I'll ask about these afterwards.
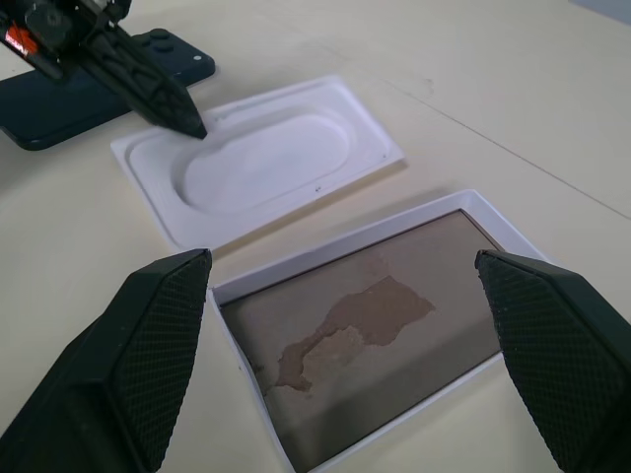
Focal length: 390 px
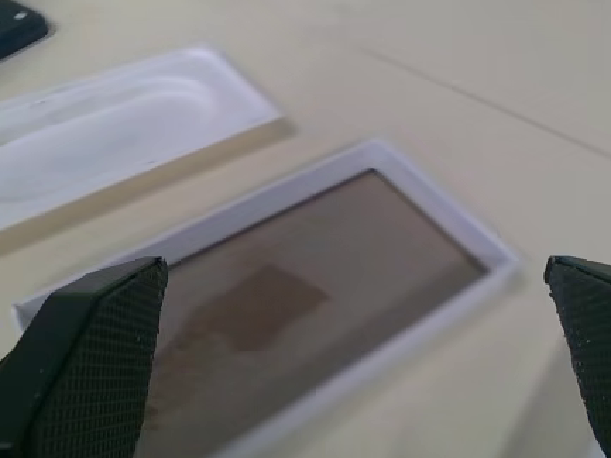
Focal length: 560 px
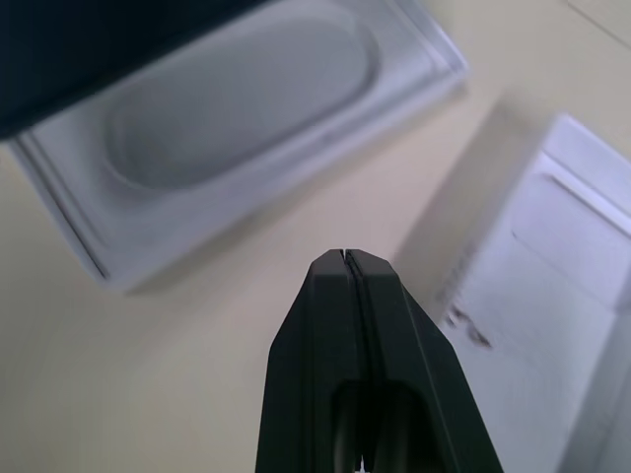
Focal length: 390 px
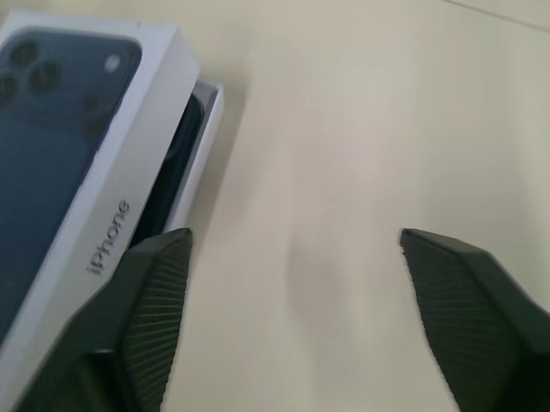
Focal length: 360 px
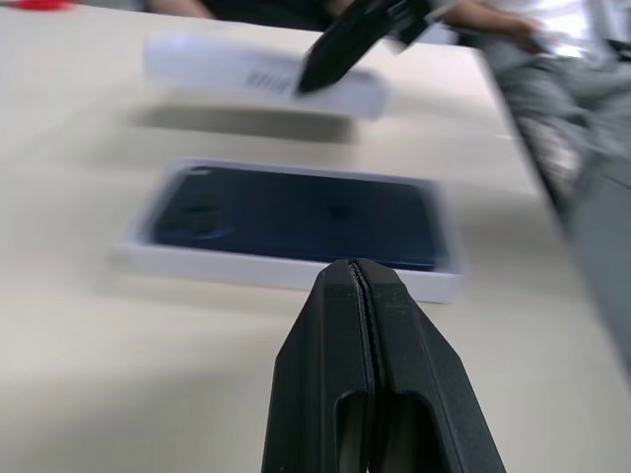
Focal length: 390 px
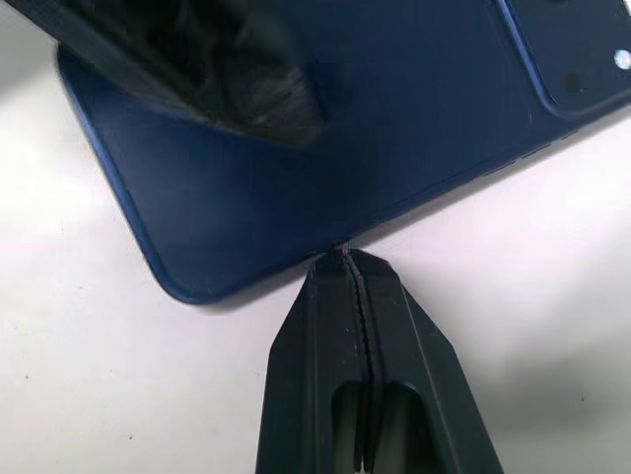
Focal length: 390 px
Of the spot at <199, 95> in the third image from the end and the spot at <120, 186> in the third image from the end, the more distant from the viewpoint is the spot at <199, 95> in the third image from the end.
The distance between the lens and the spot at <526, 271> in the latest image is 0.103 meters.
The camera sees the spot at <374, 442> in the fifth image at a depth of 0.062 meters.
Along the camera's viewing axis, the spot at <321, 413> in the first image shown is 0.173 meters out.
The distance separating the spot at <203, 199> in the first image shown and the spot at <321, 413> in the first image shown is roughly 0.146 meters.
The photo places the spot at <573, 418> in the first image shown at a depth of 0.065 meters.
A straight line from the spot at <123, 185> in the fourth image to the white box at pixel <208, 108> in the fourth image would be 0.074 meters long.
